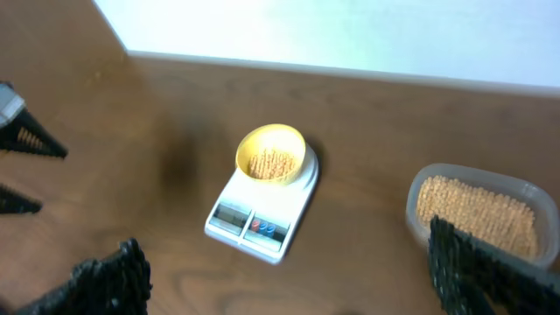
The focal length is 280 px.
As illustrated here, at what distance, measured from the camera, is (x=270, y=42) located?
735 millimetres

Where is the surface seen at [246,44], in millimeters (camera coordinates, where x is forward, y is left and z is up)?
(774, 84, 305)

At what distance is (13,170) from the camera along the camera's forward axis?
2.411 ft

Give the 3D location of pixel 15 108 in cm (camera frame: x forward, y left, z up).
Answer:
(33.6, 31.3, 5.7)

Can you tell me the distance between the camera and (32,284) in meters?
0.512

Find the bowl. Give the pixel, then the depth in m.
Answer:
(272, 155), 0.512 m

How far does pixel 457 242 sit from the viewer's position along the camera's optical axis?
8.0 cm

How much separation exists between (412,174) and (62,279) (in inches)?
25.57

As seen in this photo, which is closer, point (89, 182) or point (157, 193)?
point (157, 193)

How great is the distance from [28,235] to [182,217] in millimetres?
347

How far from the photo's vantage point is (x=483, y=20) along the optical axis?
0.490 m

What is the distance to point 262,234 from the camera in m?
0.462

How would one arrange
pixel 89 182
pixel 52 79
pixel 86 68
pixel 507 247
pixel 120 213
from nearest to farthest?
pixel 507 247 → pixel 120 213 → pixel 89 182 → pixel 52 79 → pixel 86 68

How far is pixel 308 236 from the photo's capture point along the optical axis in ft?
1.513

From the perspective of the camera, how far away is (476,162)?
1.576ft

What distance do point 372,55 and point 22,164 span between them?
928mm

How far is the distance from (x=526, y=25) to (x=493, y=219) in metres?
0.341

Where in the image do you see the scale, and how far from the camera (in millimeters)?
(254, 218), 480 millimeters

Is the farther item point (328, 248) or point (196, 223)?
point (196, 223)
